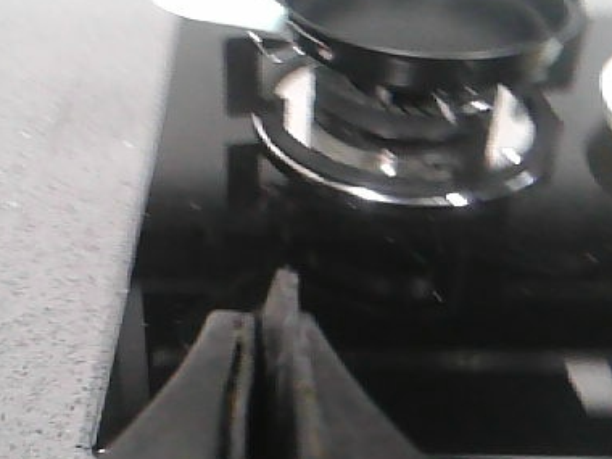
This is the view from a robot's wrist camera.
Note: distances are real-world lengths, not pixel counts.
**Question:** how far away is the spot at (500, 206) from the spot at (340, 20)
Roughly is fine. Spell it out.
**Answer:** Thirteen centimetres.

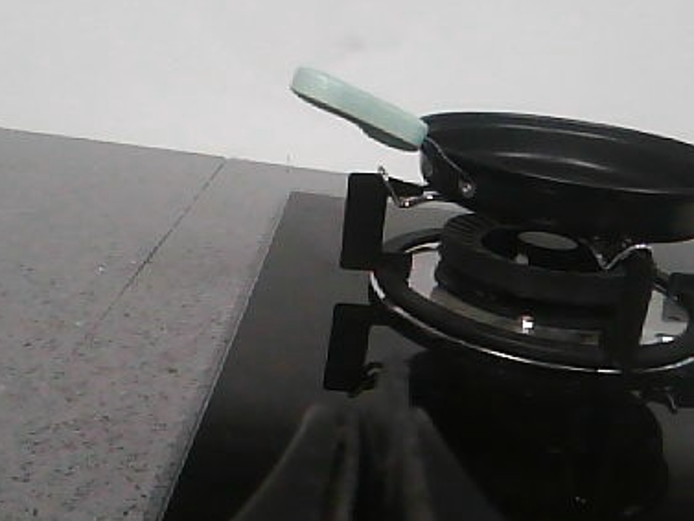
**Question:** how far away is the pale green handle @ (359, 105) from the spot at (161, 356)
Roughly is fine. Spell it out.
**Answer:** Thirteen centimetres.

